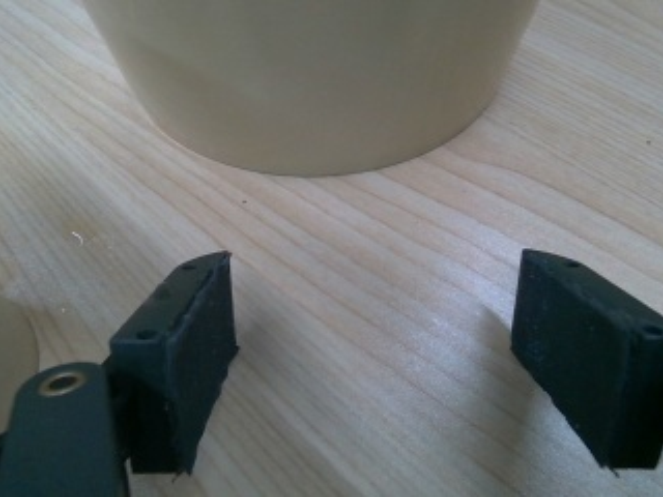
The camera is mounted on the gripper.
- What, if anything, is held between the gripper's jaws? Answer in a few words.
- Nothing, the jaws are empty
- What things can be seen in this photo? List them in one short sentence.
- There are two dark gripper jaws, a large beige rounded object, part of another beige object at the left edge, and a light wood-grain surface.
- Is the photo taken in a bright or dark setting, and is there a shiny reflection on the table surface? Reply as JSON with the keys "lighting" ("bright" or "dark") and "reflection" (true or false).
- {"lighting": "bright", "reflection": true}
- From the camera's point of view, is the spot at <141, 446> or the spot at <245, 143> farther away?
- The spot at <245, 143>
